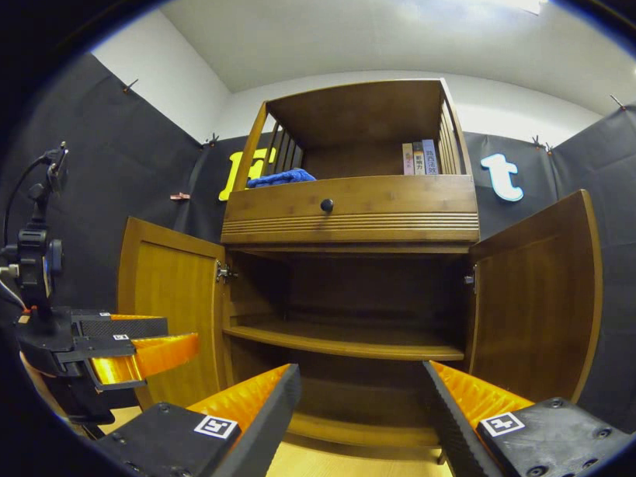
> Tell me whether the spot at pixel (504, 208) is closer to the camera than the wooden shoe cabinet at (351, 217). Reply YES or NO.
NO
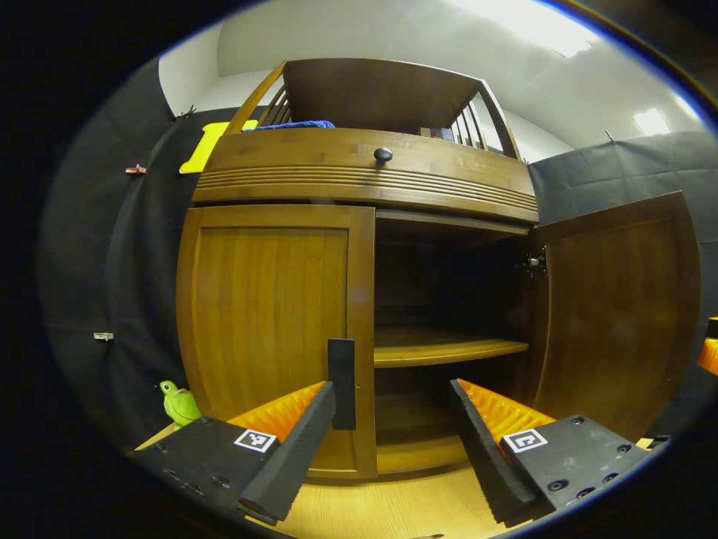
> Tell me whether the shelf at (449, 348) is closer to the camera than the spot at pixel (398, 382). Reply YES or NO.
YES
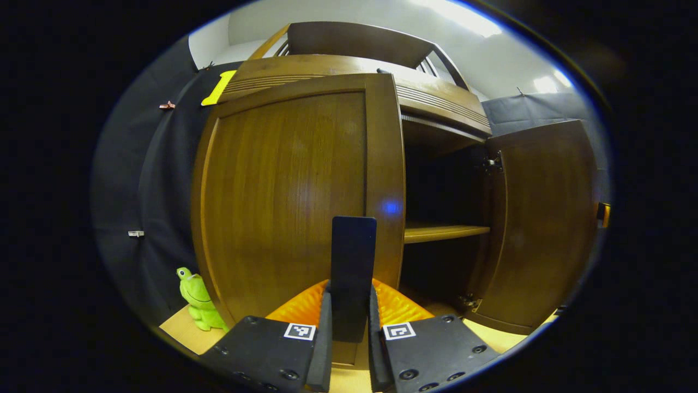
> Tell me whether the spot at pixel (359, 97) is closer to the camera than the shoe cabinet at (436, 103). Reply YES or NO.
YES
